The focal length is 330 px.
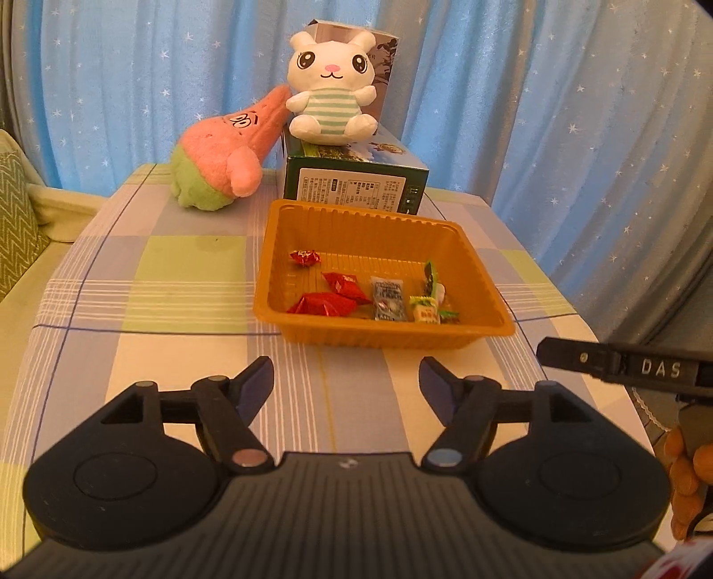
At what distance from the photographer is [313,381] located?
1.036 ft

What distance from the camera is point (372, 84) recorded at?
46.9cm

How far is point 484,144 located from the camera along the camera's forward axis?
68.3cm

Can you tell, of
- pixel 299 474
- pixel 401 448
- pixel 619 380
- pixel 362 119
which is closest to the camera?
pixel 299 474

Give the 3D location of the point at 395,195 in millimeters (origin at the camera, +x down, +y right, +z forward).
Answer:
(-124, 68, 465)

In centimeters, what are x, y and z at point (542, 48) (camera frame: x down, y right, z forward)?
(-53.1, 44.1, 51.7)

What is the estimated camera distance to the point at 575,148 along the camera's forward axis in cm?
64.7

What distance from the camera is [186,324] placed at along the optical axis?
33.0 centimetres

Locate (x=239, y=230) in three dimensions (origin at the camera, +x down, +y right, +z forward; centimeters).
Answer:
(-7.6, -15.9, 46.8)

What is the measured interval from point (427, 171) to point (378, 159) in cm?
7.5

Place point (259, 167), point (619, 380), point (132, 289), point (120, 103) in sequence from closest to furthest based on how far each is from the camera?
point (619, 380)
point (132, 289)
point (259, 167)
point (120, 103)

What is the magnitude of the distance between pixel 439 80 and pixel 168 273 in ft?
2.27

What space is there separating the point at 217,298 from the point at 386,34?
1.532ft

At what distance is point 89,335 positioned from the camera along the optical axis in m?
0.28

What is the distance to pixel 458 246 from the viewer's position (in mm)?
442

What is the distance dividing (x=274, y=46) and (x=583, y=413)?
0.82 m

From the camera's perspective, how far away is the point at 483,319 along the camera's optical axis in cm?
36.5

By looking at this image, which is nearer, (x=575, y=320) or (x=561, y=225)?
(x=575, y=320)

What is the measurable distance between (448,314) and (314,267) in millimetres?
182

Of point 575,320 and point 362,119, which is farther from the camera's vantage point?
point 575,320

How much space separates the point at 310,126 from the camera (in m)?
0.39

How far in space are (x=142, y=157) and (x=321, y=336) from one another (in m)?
0.86
